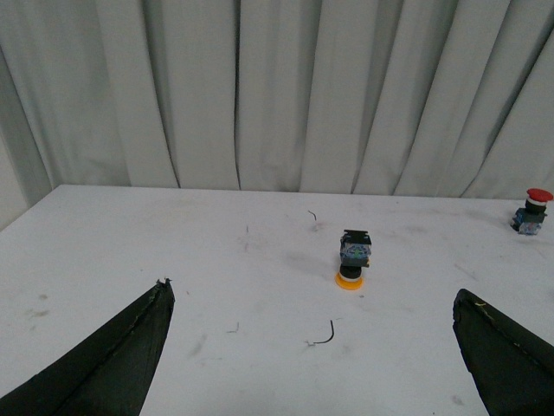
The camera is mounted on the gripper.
Operator: so is the yellow button near 354,261 left of the tool tip or what
Robot: No.
Operator: Give the along-axis distance from the fingertip plane to the yellow button near 354,261.
Robot: About 28.1 centimeters.
